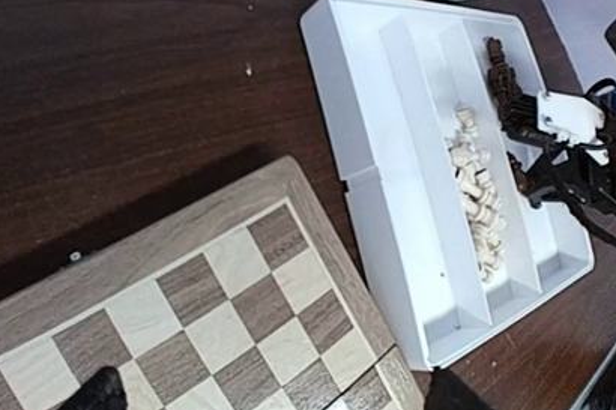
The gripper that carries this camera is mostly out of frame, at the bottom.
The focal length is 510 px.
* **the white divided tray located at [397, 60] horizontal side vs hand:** Right.
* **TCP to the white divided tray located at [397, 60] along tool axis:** 33 cm.
